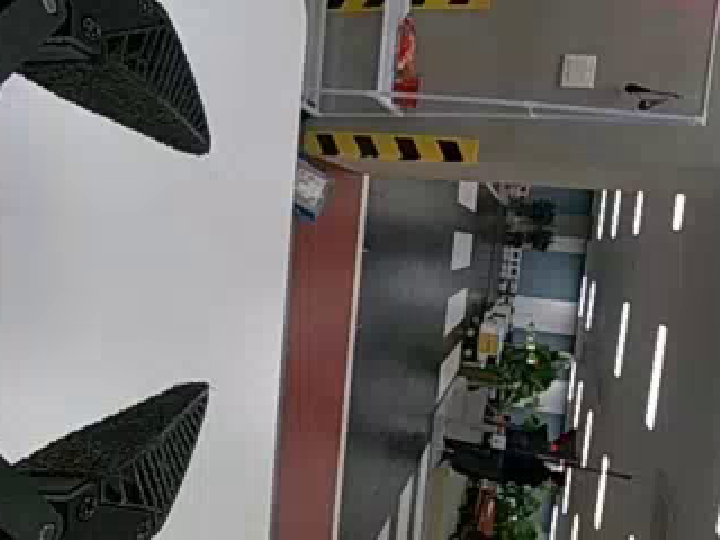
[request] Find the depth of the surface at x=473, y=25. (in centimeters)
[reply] Around 199.4 centimeters
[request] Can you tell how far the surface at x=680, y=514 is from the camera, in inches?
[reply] Around 173.2 inches
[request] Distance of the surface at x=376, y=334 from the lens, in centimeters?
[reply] Around 368.1 centimeters
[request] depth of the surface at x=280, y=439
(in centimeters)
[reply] Around 237.7 centimeters
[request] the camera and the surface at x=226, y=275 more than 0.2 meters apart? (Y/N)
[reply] Y
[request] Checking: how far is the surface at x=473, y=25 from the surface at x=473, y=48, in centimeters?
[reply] Around 9.3 centimeters
